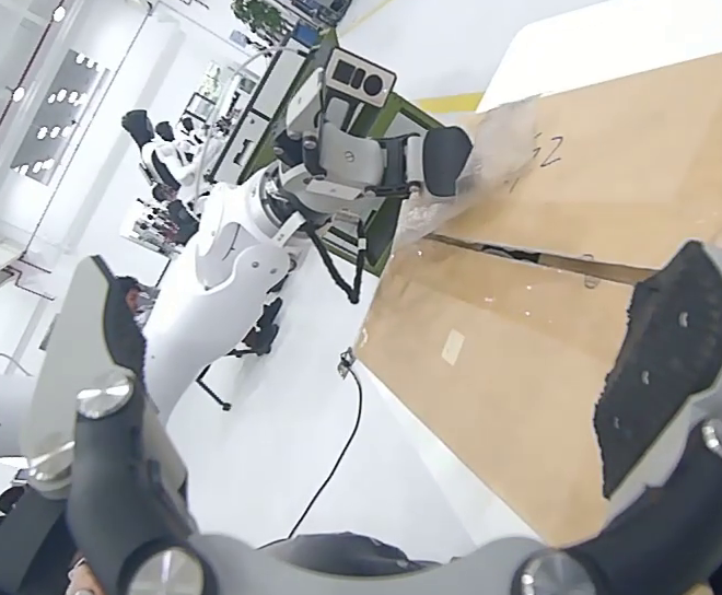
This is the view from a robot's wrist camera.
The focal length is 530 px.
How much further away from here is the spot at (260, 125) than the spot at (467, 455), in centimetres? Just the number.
186.5
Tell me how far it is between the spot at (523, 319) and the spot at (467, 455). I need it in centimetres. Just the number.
8.1
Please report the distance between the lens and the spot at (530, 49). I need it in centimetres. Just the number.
73.7
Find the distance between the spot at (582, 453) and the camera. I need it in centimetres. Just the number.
22.7
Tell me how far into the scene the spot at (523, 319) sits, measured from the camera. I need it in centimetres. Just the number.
29.2
